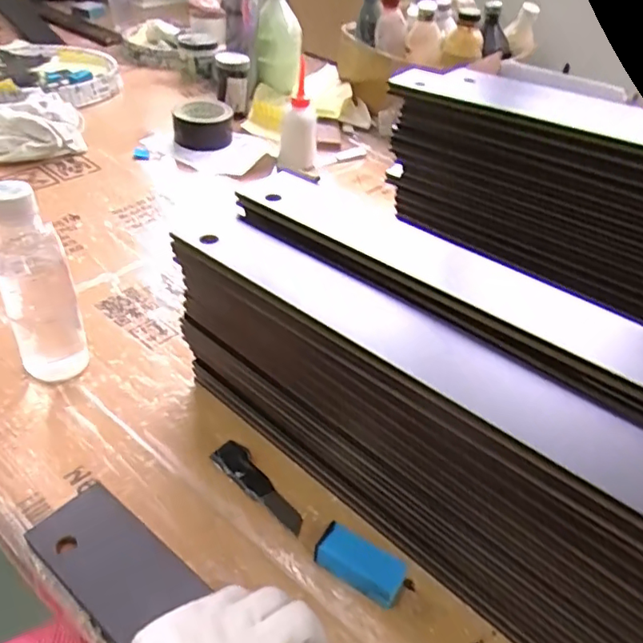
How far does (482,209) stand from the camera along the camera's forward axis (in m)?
0.63

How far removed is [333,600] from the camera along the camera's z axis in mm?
398

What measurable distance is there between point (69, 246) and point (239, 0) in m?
0.52

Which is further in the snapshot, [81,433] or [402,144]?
[402,144]

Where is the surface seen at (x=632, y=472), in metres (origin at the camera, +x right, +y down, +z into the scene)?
(0.223, 0.108, 0.406)

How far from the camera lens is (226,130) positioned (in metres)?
0.89

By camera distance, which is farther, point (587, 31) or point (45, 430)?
point (587, 31)

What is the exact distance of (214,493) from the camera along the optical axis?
44.9cm

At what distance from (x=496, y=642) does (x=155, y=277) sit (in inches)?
19.29

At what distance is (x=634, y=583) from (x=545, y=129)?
0.43m

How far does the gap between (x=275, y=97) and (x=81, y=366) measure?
27.88 inches

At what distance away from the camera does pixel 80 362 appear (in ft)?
1.75

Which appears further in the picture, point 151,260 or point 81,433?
point 151,260

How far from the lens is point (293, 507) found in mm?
447

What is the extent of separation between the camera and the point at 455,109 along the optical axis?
56.4cm

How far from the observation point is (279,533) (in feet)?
1.42

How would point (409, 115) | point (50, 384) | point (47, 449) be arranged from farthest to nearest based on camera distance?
1. point (409, 115)
2. point (50, 384)
3. point (47, 449)

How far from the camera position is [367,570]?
0.40 metres

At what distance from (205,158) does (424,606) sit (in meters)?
0.71

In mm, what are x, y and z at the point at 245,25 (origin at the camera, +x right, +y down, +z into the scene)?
(-126, -496, 945)

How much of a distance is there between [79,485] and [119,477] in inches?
1.17

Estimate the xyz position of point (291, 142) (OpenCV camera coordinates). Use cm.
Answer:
(-4.4, -26.4, 83.6)

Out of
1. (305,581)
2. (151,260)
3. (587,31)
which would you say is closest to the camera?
(305,581)
